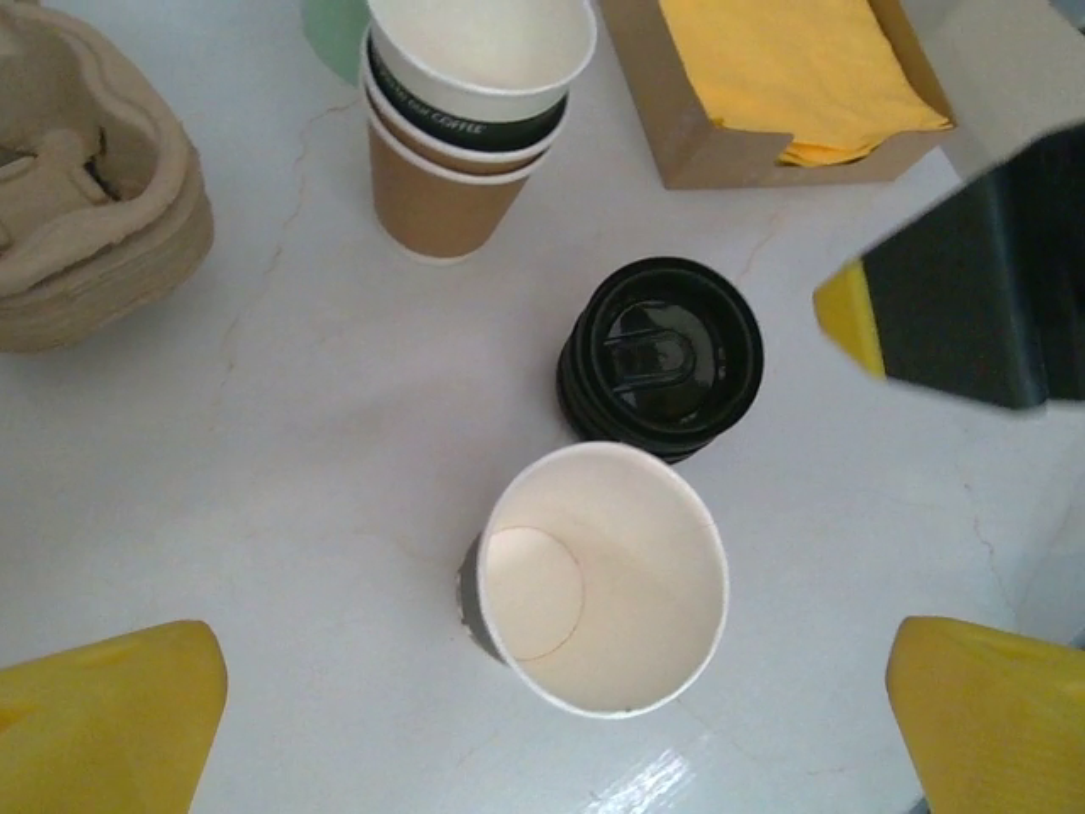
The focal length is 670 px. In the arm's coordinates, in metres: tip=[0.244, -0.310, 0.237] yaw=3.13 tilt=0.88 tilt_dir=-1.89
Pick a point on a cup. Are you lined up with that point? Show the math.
Cup: pixel (484, 60)
Where the gripper would land if it went straight down: (383, 666)
Offset right in the picture ~ 0.006 m
Offset up in the picture ~ 0.209 m
Picture right, in the arm's axes = (cos(yaw), sin(yaw)) = (cos(3.13), sin(3.13)) = (-1.000, 0.012)
Picture up, in the arm's axes = (-sin(yaw), cos(yaw)) = (-0.012, -1.000)
Move = offset right * picture right + offset up * picture up = 0.006 * (-1.000, 0.012) + 0.209 * (-0.012, -1.000) = (-0.009, -0.209) m
Target = tip + move = (0.244, -0.310) + (-0.009, -0.209) = (0.235, -0.519) m
Length of the move = sqrt((-0.009)**2 + (-0.209)**2) = 0.209 m
Lined up (within 0.02 m)? 0.209 >= 0.02, so no
